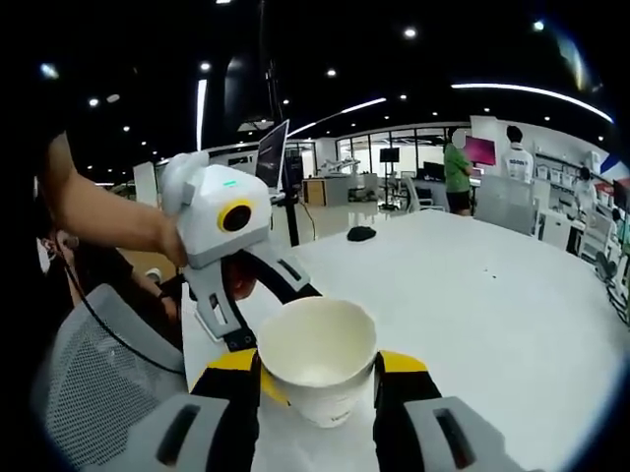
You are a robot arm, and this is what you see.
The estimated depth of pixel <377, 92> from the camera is 3.24 meters.
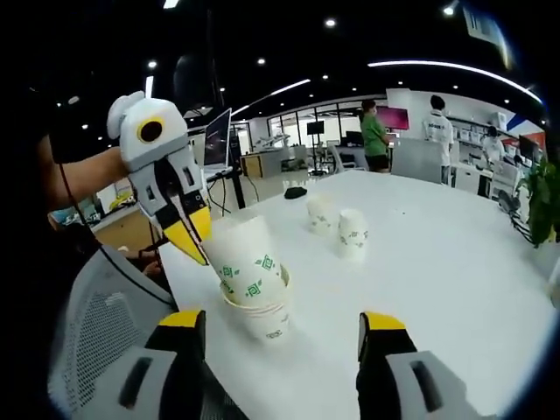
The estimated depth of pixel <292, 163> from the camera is 5.24 meters.
